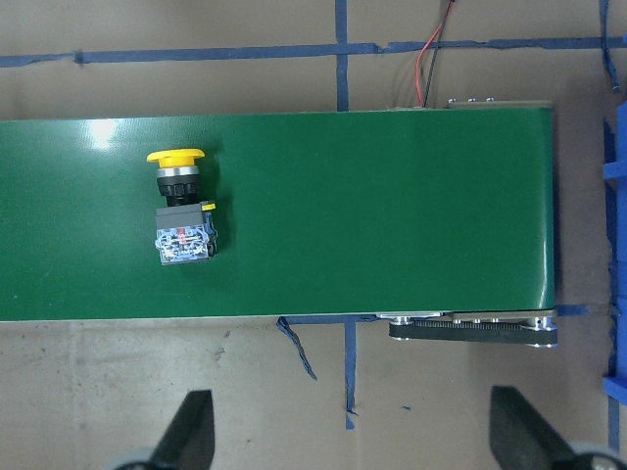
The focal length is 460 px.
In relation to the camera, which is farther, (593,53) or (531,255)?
(593,53)

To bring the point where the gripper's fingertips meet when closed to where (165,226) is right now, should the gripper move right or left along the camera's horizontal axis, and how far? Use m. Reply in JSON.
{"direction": "left", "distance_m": 0.118}

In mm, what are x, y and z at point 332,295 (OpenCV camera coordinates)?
(13, 45, 338)

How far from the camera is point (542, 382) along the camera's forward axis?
412 mm

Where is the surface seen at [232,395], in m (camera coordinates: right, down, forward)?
(-0.075, 0.145, 0.412)

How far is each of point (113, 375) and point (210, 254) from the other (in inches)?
6.93

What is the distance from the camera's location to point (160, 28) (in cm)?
40.6

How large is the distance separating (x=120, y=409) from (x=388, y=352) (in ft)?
0.81

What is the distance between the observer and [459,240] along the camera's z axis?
33.9cm

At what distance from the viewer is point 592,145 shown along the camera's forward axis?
40.7cm

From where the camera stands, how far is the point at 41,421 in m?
0.41

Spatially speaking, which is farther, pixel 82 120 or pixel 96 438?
pixel 96 438

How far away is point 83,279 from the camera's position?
1.113 ft

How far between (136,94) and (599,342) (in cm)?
47.2

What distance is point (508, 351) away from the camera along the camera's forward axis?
41.1cm

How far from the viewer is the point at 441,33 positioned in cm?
40.2

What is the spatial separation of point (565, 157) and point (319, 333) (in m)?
0.27

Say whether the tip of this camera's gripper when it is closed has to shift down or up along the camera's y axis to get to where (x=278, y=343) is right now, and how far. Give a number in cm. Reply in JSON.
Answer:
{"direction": "down", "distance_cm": 4.0}

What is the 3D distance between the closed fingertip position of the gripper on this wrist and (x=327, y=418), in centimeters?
27.4

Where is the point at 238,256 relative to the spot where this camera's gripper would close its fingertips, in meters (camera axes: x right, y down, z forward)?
(-0.069, -0.042, 0.179)

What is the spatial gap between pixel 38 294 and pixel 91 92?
18.5 centimetres

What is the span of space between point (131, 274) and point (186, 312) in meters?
0.05

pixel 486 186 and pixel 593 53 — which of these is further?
pixel 593 53

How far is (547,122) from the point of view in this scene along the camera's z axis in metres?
0.34

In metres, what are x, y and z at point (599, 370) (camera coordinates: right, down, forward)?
(0.257, 0.123, 0.412)
